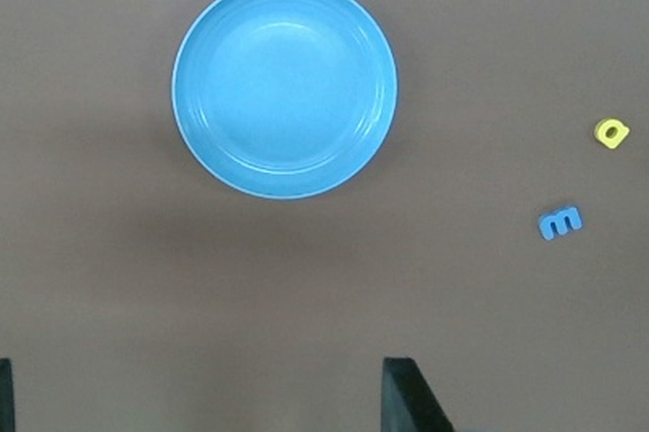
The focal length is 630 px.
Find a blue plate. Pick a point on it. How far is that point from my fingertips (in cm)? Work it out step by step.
Where the fingertips would meet: at (199, 372), depth: about 16.4 cm
Blue plate: at (286, 65), depth: about 56.4 cm
Forward = object depth - fingertip depth = 56.4 - 16.4 = 40.0 cm
Right of the fingertips: about 5.3 cm
Down from the fingertips: about -12.6 cm
Total distance = sqrt(forward^2 + right^2 + down^2) = sqrt(40.0^2 + 5.3^2 + (-12.6)^2) = 42.3 cm
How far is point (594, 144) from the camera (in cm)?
58.0
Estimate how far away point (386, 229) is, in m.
0.603
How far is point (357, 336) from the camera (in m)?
0.630
